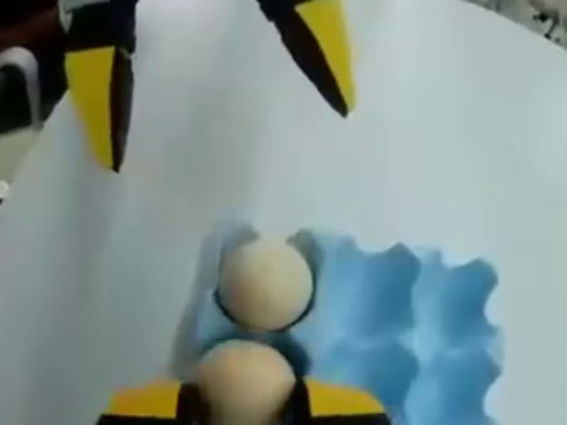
depth of the blue egg tray at (x=419, y=326): 13.7 centimeters
the spot at pixel (x=59, y=74) distance to camera: 55.2 centimeters
the spot at pixel (x=246, y=196) or the spot at pixel (x=238, y=65) in front: The spot at pixel (x=246, y=196)
the spot at pixel (x=512, y=103) camera range: 27.5 centimeters
the spot at pixel (x=458, y=201) depth value: 21.2 centimeters
distance camera to the spot at pixel (x=342, y=409): 8.2 centimeters
the spot at pixel (x=481, y=321) camera distance: 14.9 centimeters
